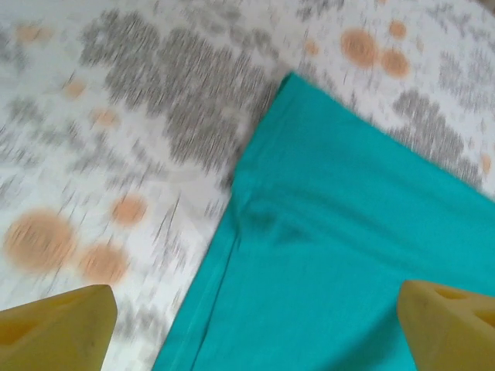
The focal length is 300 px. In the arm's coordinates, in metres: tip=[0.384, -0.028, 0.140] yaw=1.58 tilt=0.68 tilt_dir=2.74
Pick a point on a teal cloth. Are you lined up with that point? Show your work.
Teal cloth: pixel (339, 216)
Spot straight below the gripper: (198, 263)
Offset right in the picture ≈ 0.111 m
Offset up in the picture ≈ 0.034 m
Picture right, in the arm's axes = (cos(yaw), sin(yaw)) = (cos(1.58), sin(1.58)) = (-0.009, 1.000)
Picture up, in the arm's axes = (-sin(yaw), cos(yaw)) = (-1.000, -0.009)
Move = offset right × picture right + offset up × picture up = 0.111 × (-0.009, 1.000) + 0.034 × (-1.000, -0.009) = (-0.035, 0.111) m
Goal = tip + move = (0.384, -0.028) + (-0.035, 0.111) = (0.349, 0.083) m
Length of the move = √((-0.035)² + 0.111²) = 0.116 m
Lined up (within 0.02 m)? 0.116 ≥ 0.02, so no
